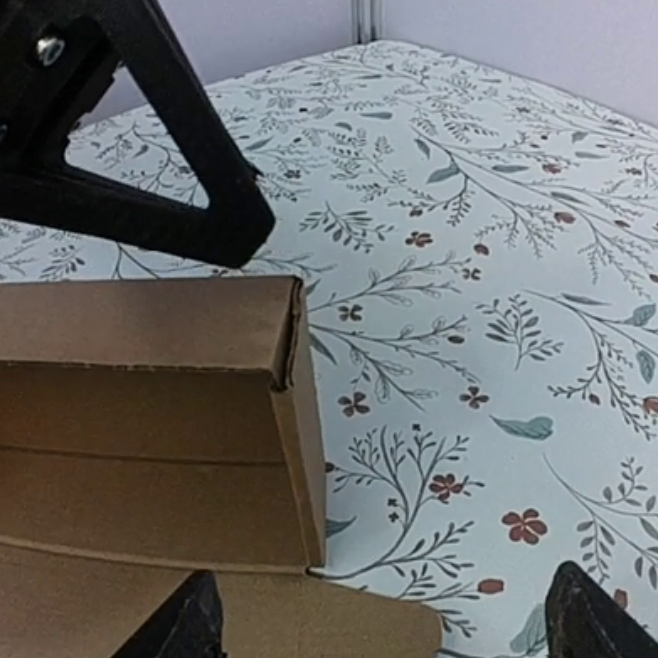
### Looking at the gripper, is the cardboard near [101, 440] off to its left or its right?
left

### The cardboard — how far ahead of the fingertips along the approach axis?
about 11.1 cm

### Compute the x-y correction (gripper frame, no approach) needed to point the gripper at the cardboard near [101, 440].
left: 11.6 cm, then down: 5.7 cm

